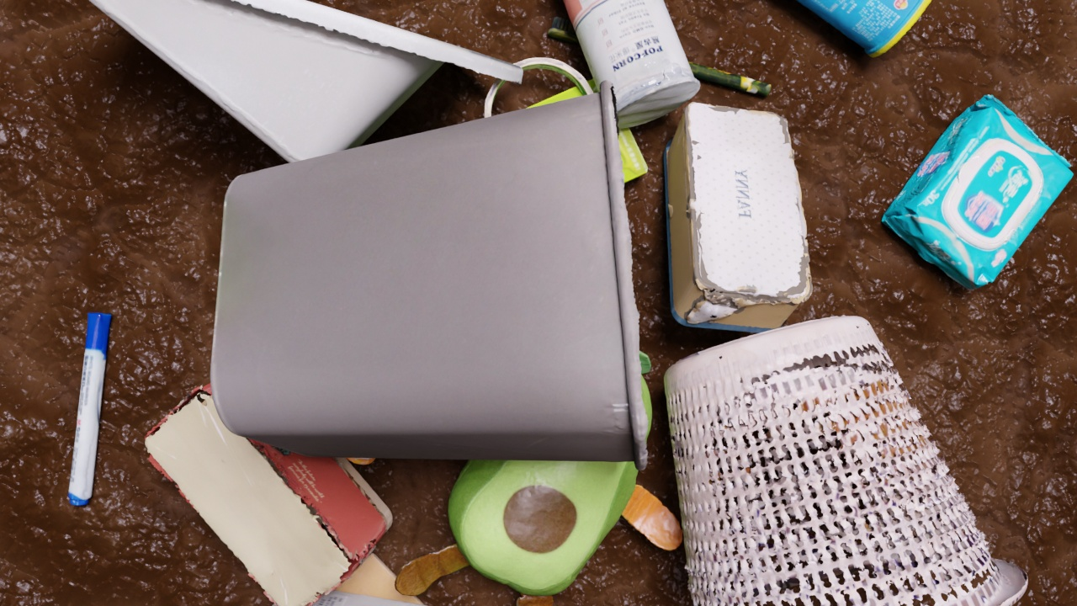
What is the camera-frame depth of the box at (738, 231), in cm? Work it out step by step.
Edges: (732, 107), (742, 332)
Physical size parallel to the image plane ≈ 16.6 cm
Size in the image = √((742 - 732)² + (332 - 107)²) = 225 px
Focal length ≈ 770 px
Depth = focal length × physical size / size in the image = 770 × 16.6 / 225 = 56.8 cm
